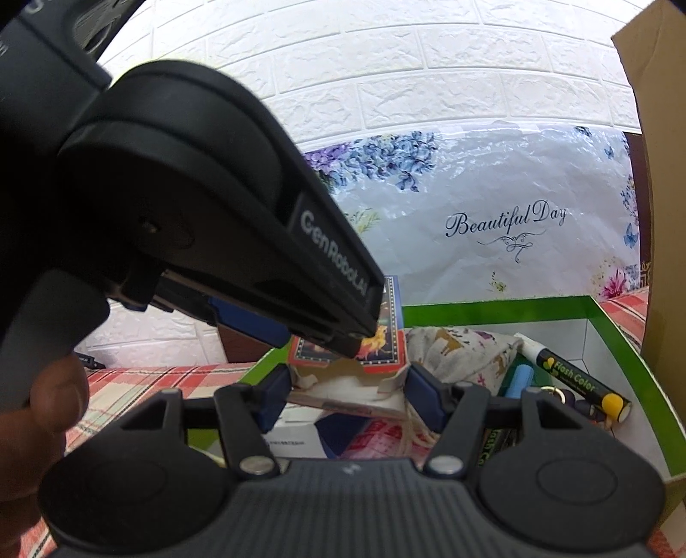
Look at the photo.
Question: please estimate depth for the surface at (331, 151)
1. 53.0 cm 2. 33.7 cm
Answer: 2

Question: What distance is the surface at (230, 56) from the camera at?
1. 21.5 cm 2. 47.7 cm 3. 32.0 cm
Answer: 3

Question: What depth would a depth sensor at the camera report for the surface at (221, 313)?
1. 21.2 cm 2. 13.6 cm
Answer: 2

